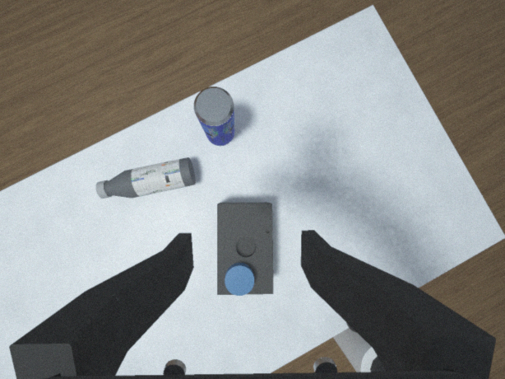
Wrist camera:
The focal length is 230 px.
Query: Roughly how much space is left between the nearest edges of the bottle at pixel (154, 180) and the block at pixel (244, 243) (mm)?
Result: 53
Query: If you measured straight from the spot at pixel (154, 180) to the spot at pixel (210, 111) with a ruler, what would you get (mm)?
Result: 156
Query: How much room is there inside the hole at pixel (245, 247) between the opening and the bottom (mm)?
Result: 9
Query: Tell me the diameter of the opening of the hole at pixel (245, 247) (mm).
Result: 31
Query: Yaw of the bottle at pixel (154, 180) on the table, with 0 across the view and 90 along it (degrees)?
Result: 12
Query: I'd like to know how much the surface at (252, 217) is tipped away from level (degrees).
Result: 0
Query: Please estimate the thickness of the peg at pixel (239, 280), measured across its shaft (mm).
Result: 43
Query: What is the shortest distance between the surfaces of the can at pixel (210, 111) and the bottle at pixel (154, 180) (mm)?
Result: 47
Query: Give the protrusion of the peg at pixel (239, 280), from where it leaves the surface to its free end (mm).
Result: 16
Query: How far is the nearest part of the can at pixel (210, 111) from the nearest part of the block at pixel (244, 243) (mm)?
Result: 104
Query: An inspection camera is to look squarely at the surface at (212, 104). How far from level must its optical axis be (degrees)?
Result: 90
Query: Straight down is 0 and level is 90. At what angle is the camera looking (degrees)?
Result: 4
